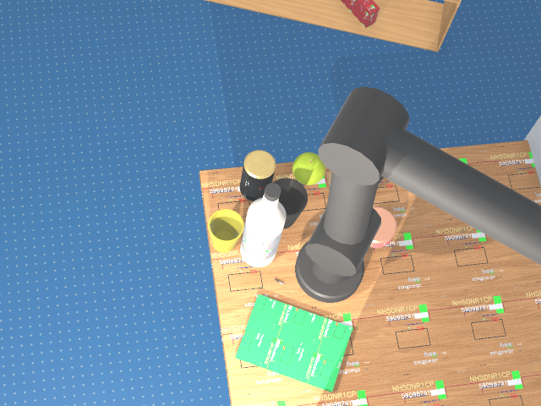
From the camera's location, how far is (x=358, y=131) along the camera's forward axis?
1.660m

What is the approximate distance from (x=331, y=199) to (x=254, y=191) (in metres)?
0.384

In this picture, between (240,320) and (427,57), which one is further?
(427,57)

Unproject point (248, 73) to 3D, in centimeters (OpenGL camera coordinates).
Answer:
(-6.9, 40.1, -330.2)

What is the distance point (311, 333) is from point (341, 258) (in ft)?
0.767

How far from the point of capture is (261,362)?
2.132 meters

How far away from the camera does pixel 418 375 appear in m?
2.165

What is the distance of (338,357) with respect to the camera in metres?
2.153

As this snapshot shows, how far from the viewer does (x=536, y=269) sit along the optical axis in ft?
7.508

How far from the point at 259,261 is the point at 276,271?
0.051 m

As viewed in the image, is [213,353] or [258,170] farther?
[213,353]

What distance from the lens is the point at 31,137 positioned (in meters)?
3.138

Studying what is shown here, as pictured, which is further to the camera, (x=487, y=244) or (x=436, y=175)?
(x=487, y=244)

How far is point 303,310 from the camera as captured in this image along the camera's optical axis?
86.05 inches

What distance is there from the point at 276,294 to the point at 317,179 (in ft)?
0.867

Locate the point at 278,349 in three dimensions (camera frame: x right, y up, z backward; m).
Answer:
(0.016, -0.295, -2.147)

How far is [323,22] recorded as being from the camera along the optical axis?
3.400 metres

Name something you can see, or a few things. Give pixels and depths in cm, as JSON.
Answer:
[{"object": "can", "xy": [256, 174], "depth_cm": 217.8}, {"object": "bottle", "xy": [263, 227], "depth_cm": 204.9}]
